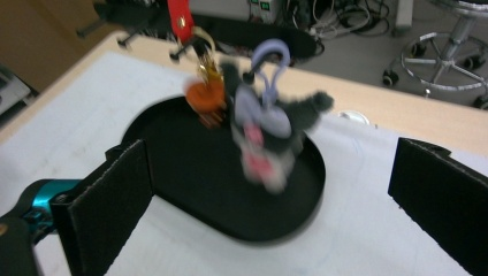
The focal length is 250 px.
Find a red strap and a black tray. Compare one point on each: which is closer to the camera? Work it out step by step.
Red strap: pixel (182, 20), depth ≈ 19.3 cm
Black tray: pixel (200, 182), depth ≈ 33.1 cm
Depths: 19.3 < 33.1
Closer: red strap
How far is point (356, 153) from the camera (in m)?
0.305
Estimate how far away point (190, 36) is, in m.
0.194
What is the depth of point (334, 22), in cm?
141.1
